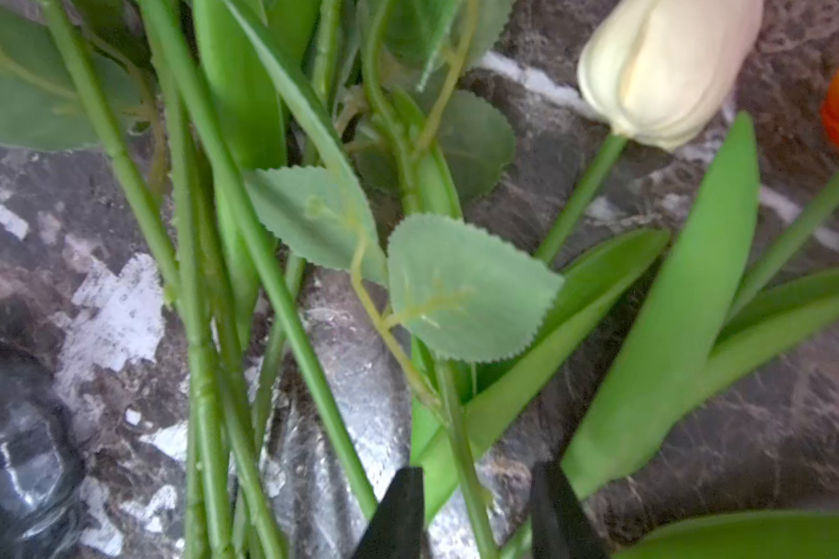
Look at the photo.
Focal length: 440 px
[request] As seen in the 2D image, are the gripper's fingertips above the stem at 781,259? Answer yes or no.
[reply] No.
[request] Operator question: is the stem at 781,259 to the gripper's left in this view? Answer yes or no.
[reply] No.
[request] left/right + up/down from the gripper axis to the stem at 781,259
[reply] Right 7.9 cm, up 3.4 cm.
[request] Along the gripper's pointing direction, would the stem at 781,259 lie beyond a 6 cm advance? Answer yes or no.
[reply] No.
